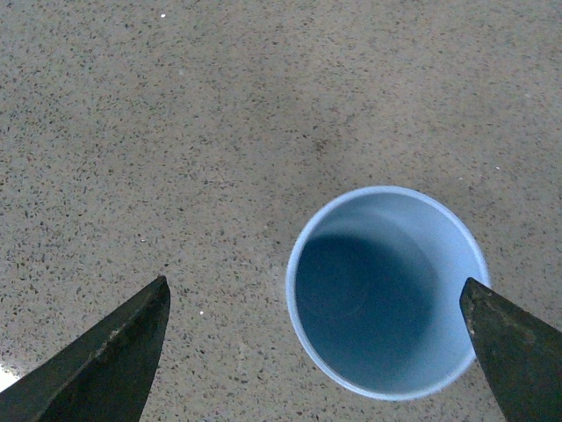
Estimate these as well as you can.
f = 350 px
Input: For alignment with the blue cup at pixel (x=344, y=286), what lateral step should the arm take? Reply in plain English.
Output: The lateral offset of the blue cup at pixel (x=344, y=286) from the gripper fingertips is 3.2cm to the right.
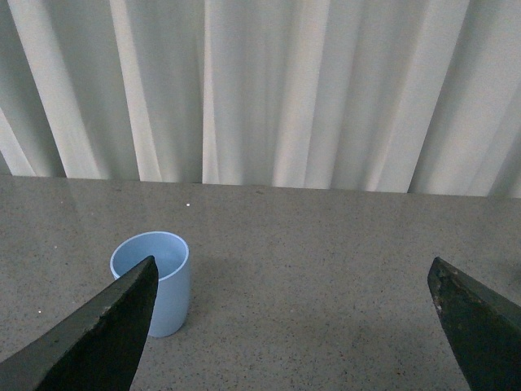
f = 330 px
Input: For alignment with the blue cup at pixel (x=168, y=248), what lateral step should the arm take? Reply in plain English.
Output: The lateral offset of the blue cup at pixel (x=168, y=248) from the gripper fingertips is 11.4cm to the left.
